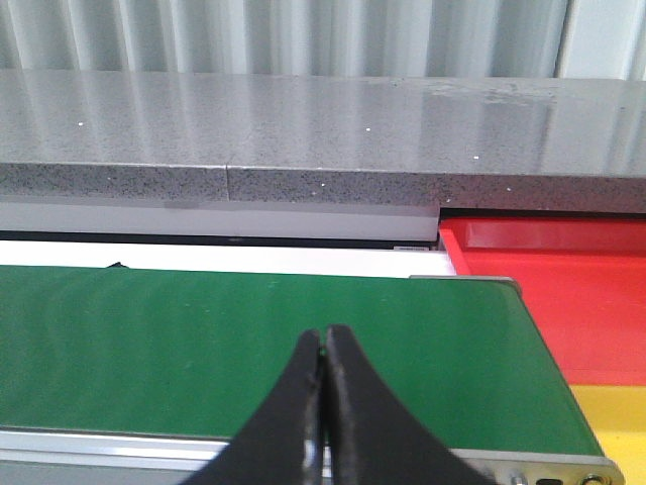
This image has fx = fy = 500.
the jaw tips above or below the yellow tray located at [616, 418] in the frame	Above
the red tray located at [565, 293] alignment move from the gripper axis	Right by 22.5 cm / down by 14.9 cm
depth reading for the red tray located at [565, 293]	47.0 cm
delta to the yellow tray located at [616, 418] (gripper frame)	Right by 18.5 cm / down by 15.4 cm / forward by 16.1 cm
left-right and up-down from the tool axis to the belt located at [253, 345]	Left by 4.3 cm / down by 9.5 cm
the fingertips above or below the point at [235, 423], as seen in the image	Above
